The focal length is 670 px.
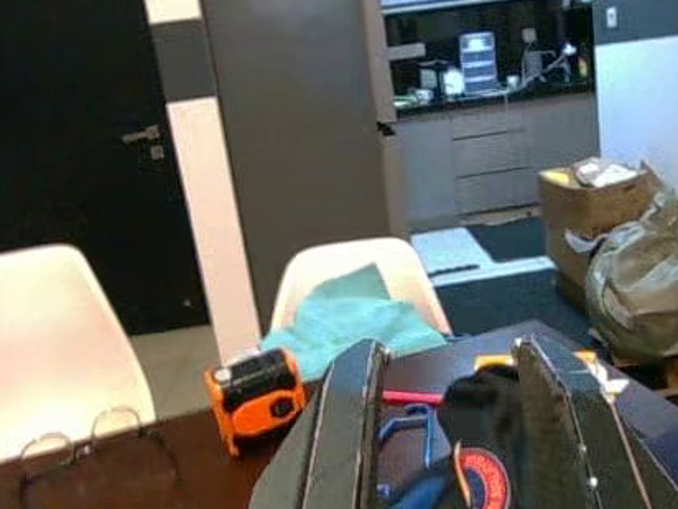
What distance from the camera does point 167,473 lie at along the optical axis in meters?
0.685

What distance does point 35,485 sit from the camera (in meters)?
0.712

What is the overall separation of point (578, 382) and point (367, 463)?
3.2cm

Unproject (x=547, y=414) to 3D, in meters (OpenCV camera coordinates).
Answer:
(0.029, 0.022, 0.091)

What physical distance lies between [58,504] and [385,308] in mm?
584

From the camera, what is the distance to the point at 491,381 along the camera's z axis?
17.41 inches

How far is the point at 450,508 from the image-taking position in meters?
0.350

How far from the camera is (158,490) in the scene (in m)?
0.660

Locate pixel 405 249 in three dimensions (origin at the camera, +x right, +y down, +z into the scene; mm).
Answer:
(123, -10, 1221)

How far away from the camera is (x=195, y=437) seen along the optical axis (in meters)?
0.738

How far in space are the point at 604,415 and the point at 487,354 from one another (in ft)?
2.428

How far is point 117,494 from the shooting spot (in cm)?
66.9

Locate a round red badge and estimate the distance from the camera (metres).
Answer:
(489, 466), 0.360 metres

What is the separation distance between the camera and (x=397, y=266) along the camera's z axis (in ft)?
3.974
